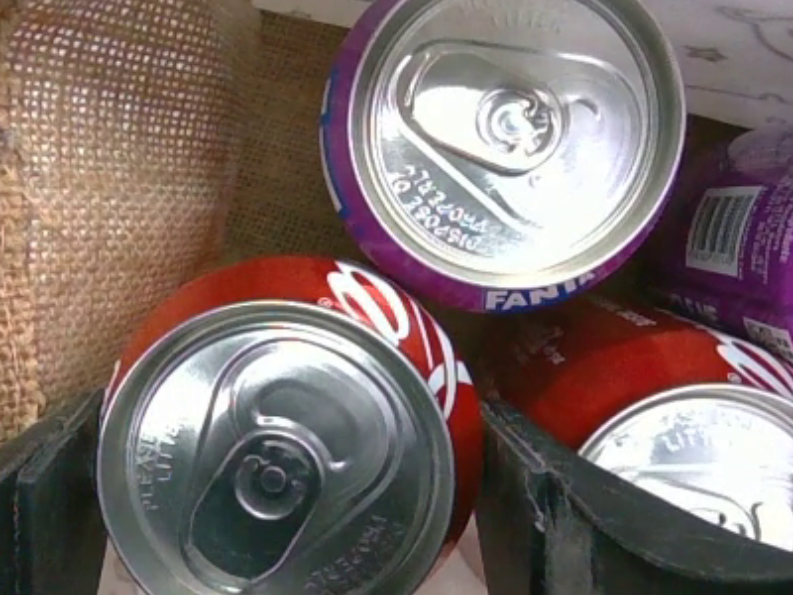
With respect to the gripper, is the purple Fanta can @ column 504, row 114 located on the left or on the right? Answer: right
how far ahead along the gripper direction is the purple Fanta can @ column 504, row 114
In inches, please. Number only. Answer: 0.9
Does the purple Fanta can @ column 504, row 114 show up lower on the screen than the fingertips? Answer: no
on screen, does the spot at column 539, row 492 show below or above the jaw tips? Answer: below
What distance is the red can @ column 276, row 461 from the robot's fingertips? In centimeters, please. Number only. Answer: 3.4
